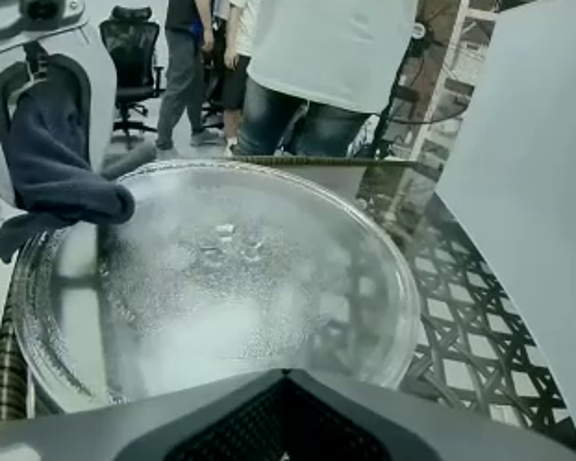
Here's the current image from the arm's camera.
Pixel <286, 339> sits 14.9 cm from the camera.
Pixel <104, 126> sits 17.2 cm from the camera.
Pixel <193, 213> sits 20.6 cm from the camera.
